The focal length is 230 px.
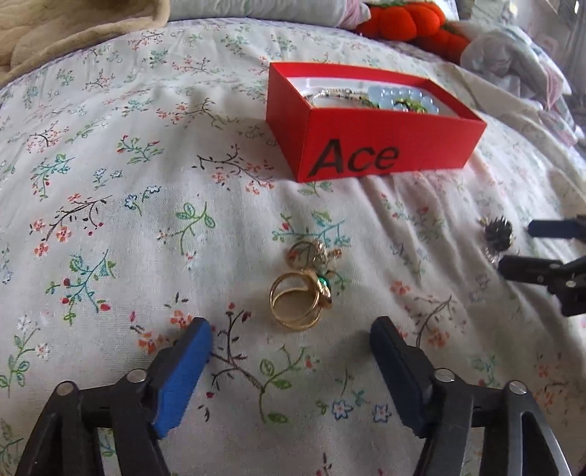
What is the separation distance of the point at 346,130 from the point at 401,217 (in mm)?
69

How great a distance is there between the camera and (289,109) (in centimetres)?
16.4

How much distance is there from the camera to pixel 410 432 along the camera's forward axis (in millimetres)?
88

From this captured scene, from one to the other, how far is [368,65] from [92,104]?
1.478 feet

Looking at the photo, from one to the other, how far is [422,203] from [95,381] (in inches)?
8.86

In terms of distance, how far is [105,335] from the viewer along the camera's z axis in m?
0.093

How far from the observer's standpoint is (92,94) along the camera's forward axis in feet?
0.807

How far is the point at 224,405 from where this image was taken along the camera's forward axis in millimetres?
89

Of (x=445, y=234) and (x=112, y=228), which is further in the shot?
(x=445, y=234)

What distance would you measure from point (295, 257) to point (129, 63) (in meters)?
0.424

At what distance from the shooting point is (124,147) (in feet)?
0.559

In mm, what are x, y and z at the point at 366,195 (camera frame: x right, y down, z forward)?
(51, -36, 182)

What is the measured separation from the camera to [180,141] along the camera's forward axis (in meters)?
0.179

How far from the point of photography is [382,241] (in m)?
0.159

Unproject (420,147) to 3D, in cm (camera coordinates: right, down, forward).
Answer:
(9.9, -7.8, 18.3)

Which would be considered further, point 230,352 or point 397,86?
point 397,86

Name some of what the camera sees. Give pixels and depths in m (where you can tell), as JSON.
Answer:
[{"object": "small sparkly earring", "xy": [311, 252], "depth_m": 0.144}, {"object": "green stone", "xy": [323, 282], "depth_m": 0.133}, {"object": "blue bead bracelet", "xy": [403, 97]}]

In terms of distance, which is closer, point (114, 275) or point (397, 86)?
point (114, 275)
